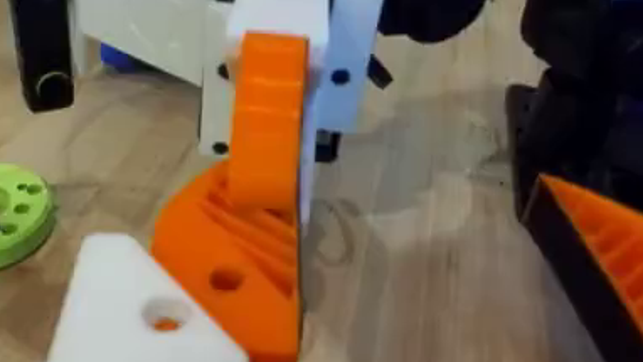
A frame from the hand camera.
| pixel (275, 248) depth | 6 inches. |
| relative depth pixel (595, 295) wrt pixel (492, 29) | -22 inches. |
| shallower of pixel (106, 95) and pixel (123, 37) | Pixel (123, 37). |
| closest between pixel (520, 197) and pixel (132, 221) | Pixel (132, 221). |
